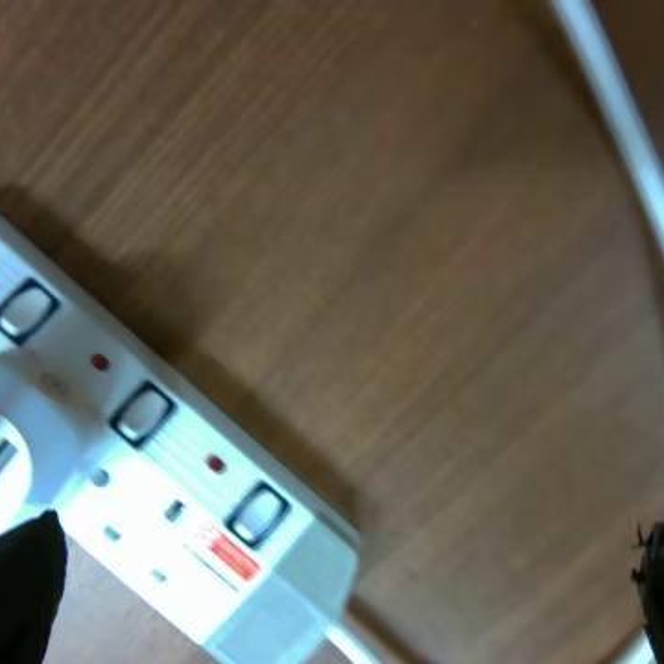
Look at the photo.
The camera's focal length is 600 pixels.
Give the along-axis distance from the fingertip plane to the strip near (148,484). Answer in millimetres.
Roughly 96 millimetres ahead of the tips.
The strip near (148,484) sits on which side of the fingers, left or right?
The strip near (148,484)? left.
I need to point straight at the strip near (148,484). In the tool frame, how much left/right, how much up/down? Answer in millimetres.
Move the gripper 73 millimetres left and 65 millimetres down.
